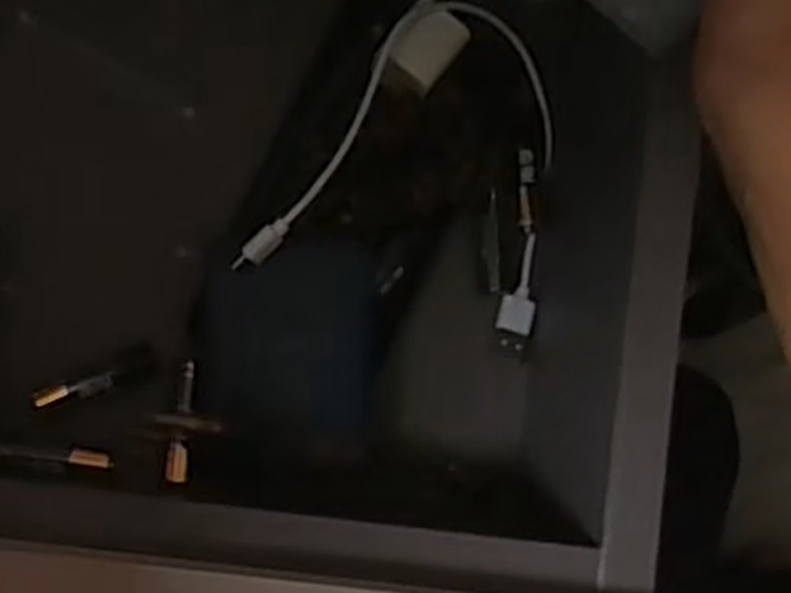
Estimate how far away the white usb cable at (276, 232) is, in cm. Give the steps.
Edges: (231, 266), (522, 40)
Real size ≈ 14.1 cm
Size in pixels = √((522 - 231)² + (266 - 40)²) = 368 px
Focal length ≈ 1010 px
Depth = focal length · real size / size in pixels = 1010 · 14.1 / 368 = 38.7 cm
